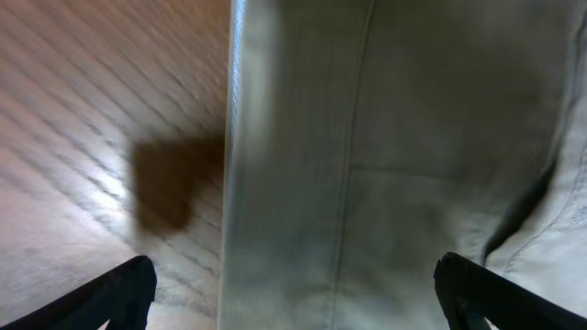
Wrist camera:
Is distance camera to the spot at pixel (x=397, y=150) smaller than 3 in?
no
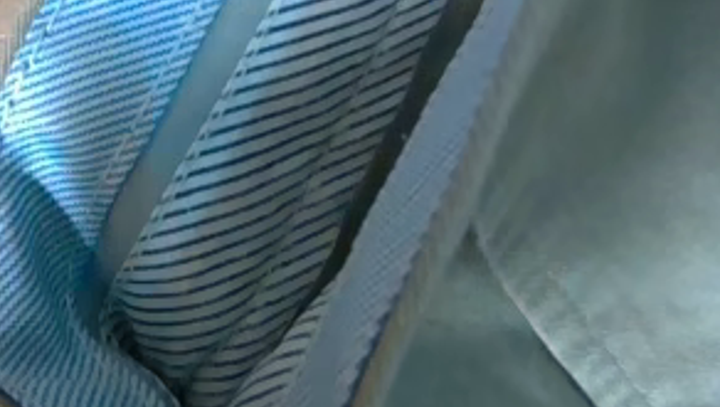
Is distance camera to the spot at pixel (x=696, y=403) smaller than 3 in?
no
